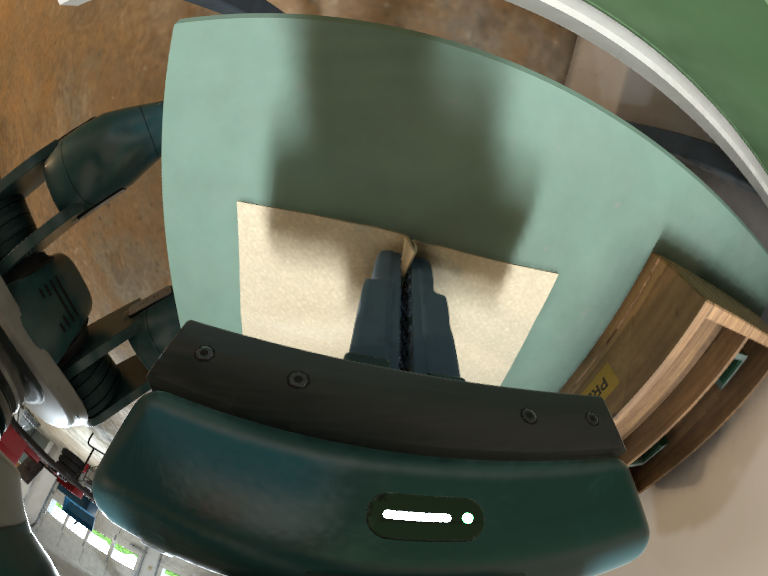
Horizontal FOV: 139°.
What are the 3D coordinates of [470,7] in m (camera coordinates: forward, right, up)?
(0.553, 0.217, 0.704)

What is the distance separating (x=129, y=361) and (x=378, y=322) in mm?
532

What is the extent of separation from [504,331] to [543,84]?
129 millimetres

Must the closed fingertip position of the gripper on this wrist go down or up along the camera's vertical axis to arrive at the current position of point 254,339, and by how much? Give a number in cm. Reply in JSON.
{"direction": "down", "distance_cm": 1.9}

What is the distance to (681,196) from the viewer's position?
0.117m

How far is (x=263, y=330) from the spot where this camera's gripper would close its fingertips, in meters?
0.090

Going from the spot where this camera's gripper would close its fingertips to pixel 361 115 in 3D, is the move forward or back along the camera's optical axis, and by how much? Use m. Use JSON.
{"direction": "back", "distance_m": 0.037}

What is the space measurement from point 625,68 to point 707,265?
22.02 inches

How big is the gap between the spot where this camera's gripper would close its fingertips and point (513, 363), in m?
0.098

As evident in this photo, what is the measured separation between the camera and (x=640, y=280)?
0.143 metres

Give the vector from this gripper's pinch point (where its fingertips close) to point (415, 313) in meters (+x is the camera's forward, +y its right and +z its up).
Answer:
(-0.044, 0.003, -0.017)

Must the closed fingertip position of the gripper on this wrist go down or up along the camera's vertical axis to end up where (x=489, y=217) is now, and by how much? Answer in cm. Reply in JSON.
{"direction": "up", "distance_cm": 2.4}

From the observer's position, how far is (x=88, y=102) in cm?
64.5

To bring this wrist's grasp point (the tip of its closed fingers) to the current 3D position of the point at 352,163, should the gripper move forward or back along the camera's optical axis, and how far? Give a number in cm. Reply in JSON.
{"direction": "back", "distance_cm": 2.6}

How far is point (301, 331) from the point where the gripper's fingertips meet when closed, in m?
0.068

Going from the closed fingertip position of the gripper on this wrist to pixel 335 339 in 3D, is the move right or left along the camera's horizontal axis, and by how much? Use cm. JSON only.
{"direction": "left", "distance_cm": 3.6}

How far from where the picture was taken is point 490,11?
55.3cm

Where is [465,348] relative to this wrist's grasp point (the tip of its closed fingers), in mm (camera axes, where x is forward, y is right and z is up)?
(26, 39, -43)

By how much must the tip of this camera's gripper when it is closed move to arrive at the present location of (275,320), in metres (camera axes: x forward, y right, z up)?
(0.020, -0.070, -0.026)

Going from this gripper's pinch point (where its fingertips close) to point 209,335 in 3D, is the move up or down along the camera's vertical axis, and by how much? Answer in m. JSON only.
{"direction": "down", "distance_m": 0.018}
